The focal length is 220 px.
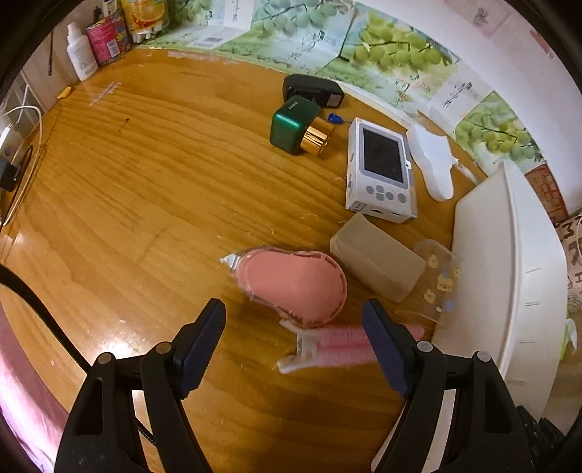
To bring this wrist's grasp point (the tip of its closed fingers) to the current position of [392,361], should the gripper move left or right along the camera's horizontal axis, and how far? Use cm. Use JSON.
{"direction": "right", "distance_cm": 3.9}

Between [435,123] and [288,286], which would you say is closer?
[288,286]

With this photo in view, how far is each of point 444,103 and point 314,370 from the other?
0.379m

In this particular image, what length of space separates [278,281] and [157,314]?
3.53 inches

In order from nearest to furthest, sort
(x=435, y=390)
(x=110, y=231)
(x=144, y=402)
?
(x=435, y=390) < (x=144, y=402) < (x=110, y=231)

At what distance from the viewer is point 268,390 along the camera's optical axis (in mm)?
130

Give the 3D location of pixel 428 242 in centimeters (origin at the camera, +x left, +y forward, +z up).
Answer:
(-10.7, 15.2, 0.1)

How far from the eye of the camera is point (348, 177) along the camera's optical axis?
0.555 feet

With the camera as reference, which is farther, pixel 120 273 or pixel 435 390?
pixel 120 273

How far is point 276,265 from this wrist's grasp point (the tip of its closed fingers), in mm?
24

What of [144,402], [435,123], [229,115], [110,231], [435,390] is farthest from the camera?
[435,123]

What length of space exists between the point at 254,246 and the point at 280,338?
2.61 inches

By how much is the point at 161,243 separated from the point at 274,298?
0.092 m

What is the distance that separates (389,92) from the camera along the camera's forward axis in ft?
0.777

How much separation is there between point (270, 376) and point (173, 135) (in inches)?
8.48

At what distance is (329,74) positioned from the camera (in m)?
0.225

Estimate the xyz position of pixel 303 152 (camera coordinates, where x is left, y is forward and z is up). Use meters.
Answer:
(-0.011, 0.182, 0.078)

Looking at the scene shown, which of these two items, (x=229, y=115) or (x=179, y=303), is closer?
(x=179, y=303)

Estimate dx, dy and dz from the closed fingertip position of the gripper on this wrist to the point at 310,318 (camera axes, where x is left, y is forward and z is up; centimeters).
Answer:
(-1.2, 0.2, -1.2)

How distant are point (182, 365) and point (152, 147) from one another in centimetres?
18.6

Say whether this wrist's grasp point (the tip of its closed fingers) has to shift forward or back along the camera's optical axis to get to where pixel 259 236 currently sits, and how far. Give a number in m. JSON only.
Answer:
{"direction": "forward", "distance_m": 0.027}

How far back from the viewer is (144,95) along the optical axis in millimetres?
177

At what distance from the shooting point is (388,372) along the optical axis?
72mm

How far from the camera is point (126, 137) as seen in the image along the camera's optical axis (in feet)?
0.526

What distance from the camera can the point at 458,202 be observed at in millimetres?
192

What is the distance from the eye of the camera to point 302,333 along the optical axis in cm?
12.3

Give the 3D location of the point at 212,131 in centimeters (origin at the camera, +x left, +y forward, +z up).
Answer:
(7.2, 17.5, 10.1)
